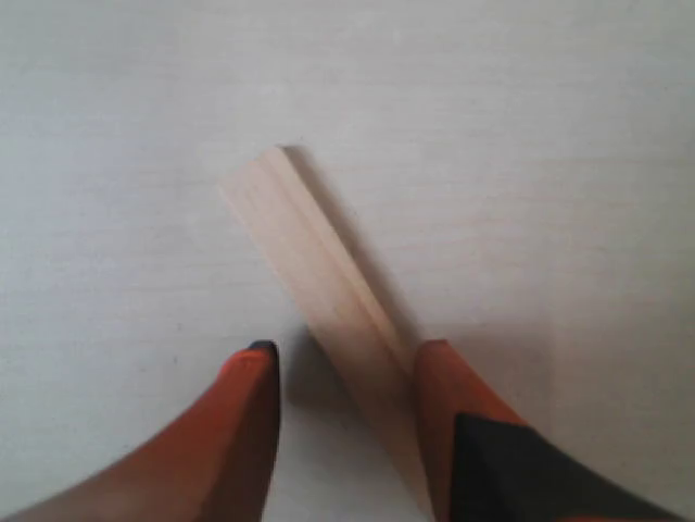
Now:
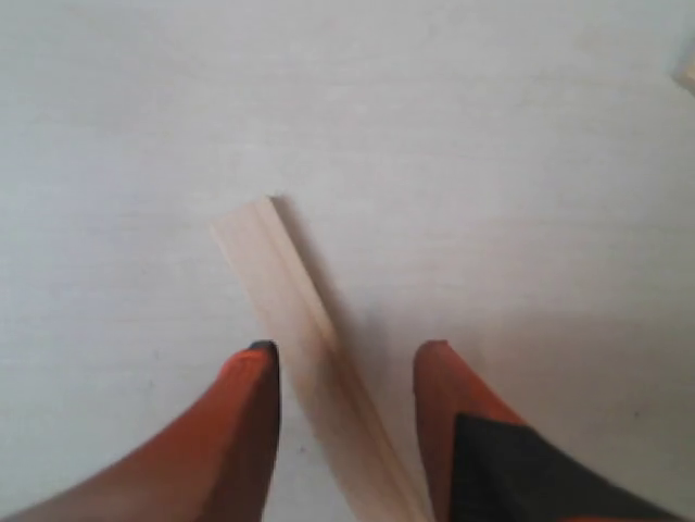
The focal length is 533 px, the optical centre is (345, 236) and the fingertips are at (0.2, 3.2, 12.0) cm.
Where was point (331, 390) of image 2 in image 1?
[373, 363]
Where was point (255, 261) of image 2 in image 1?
[276, 220]
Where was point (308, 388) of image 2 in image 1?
[346, 357]
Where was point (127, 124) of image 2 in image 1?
[129, 66]
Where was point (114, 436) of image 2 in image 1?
[140, 416]
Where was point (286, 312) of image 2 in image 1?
[315, 277]
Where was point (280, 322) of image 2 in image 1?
[310, 288]
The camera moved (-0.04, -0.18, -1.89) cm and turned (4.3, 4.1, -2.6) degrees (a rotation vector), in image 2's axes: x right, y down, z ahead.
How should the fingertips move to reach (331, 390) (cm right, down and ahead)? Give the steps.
Same point in image 1: (373, 363)
Lens distortion: small
Corrected for the turn = (373, 363) rotated by (-4.3, -4.1, 2.6) degrees = (328, 406)
Disparity in y = 406 - 390 = 16 px
Pixels from centre = 406 - 236 = 170 px
Depth = (focal length * move down - pixels from centre * move ahead) / disparity = (533 * (-0.18) - 170 * (-1.89)) / 16 = (-95.94 - (-321.3)) / 16 = 225.36 / 16 = 14.1 cm
Right of the camera = (x - centre x) * depth / focal length = (331 - 345) * 14.1 / 533 = -0.4 cm
Down from the camera = (y - centre y) * depth / focal length = (390 - 236) * 14.1 / 533 = 4.1 cm
Offset = (right, down, depth) - fingertips = (-0.4, 4.1, 14.1) - (0.2, 3.2, 12.0) = (-0.6, 0.9, 2.1) cm
Between the fingers? no
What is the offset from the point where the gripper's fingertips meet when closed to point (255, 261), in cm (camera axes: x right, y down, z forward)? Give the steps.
Same point in image 1: (276, 220)
Lens distortion: small, but the point shifts too little to triangulate reliably
Estimated depth ~ 14.4 cm
Right of the camera = (x - centre x) * depth / focal length = (255 - 345) * 14.4 / 533 = -2.4 cm
Down from the camera = (y - centre y) * depth / focal length = (261 - 236) * 14.4 / 533 = 0.7 cm
Offset = (right, down, depth) - fingertips = (-2.4, 0.7, 14.4) - (0.2, 3.2, 12.0) = (-2.6, -2.5, 2.4) cm
Between the fingers? no
